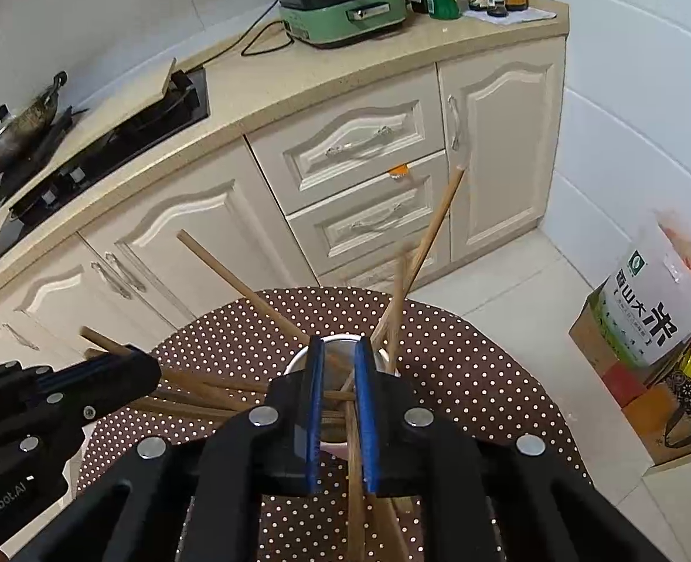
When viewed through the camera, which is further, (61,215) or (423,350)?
(61,215)

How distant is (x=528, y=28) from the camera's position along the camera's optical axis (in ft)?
1.910

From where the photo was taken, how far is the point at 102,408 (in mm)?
104

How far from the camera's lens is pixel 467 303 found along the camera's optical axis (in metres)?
1.120

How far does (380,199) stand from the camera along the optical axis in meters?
0.820

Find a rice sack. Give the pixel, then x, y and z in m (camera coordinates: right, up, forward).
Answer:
[643,310], at (0.666, -0.078, 0.606)

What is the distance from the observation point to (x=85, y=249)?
0.616 meters

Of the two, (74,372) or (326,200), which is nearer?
(74,372)

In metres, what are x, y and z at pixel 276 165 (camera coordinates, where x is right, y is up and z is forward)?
(-0.131, 0.220, 0.662)

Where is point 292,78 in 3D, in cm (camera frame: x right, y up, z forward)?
(-10.0, 38.6, 61.0)

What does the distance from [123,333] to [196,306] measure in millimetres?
233

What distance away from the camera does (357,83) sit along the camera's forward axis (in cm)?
58.6

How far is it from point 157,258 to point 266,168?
1.025ft

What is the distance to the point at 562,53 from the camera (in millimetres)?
655

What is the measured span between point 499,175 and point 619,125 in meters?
0.375

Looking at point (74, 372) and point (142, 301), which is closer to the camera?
point (74, 372)

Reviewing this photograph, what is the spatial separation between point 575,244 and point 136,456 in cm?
126.7

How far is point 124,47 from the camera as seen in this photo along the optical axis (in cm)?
76.5
